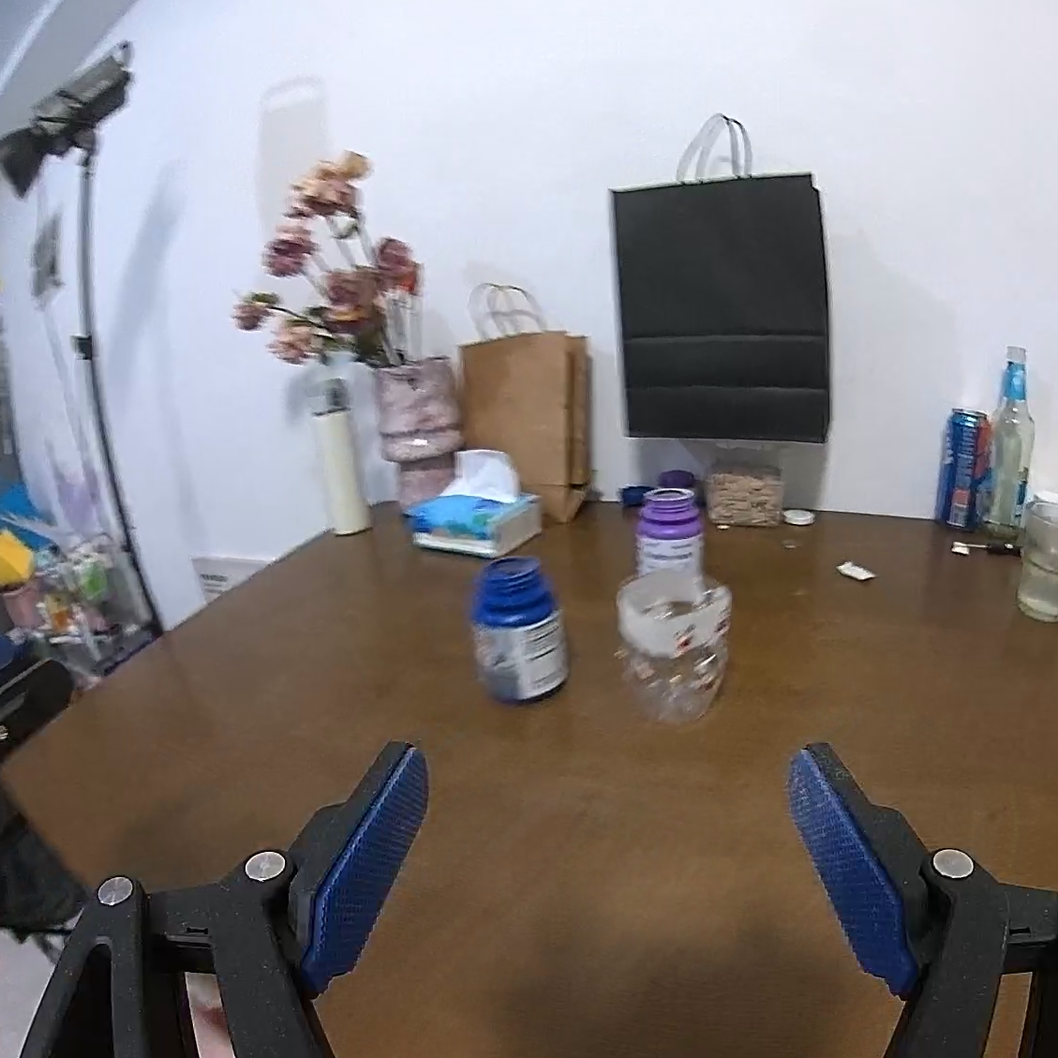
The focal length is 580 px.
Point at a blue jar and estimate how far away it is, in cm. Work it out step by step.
Pixel: (517, 632)
Opposite edges: (472, 636), (562, 624)
Size in pixels = √((562 - 472)² + (636 - 624)²) = 91 px
Physical size ≈ 6.5 cm
Distance from the camera = focal length · physical size / size in pixels = 580 · 6.5 / 91 = 41.4 cm
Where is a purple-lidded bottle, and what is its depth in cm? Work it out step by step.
Pixel: (668, 538)
Opposite edges: (636, 530), (702, 531)
Size in pixels = √((702 - 636)² + (531 - 530)²) = 66 px
Physical size ≈ 6.1 cm
Distance from the camera = focal length · physical size / size in pixels = 580 · 6.1 / 66 = 53.6 cm
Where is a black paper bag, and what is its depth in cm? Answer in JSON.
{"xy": [724, 313], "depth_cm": 59.3}
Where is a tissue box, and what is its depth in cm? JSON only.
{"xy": [475, 519], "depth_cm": 66.5}
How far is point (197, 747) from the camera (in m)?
0.370
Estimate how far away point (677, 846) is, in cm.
29.3
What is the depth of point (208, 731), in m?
0.390
